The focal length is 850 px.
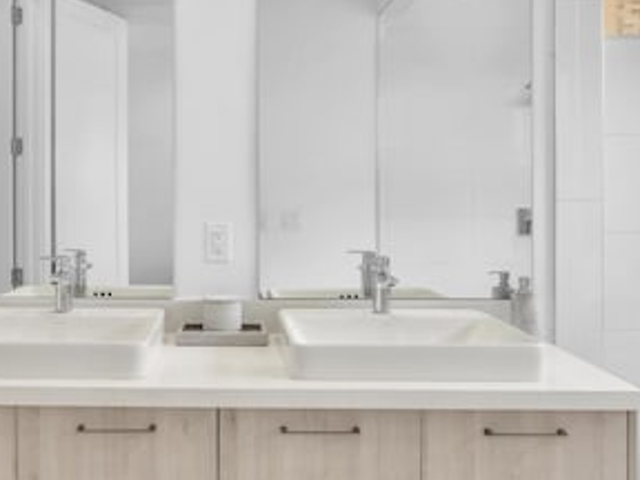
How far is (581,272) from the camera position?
7.86ft

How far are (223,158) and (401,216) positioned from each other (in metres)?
0.51

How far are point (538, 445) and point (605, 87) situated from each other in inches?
46.2

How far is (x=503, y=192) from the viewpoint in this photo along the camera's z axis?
238 cm

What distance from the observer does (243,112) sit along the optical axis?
2332 millimetres

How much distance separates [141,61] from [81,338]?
774 mm

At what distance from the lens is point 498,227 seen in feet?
7.81

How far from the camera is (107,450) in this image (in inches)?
66.9

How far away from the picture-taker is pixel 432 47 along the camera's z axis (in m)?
2.36

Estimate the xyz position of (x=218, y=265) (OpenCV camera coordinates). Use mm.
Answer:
(-283, 70, 2339)

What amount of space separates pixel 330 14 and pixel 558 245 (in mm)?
880

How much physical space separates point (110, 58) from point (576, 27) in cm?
127

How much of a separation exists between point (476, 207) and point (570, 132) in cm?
32

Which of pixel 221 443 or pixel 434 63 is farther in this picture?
pixel 434 63

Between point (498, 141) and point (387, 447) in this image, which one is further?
point (498, 141)

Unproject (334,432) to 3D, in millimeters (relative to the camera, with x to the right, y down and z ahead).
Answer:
(25, 387, 1736)

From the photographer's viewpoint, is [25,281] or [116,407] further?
[25,281]

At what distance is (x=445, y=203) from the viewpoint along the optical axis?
93.1 inches

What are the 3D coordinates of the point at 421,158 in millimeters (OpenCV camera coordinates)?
(270, -223, 2364)

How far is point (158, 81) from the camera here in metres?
2.29

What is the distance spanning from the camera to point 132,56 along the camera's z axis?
7.49 feet
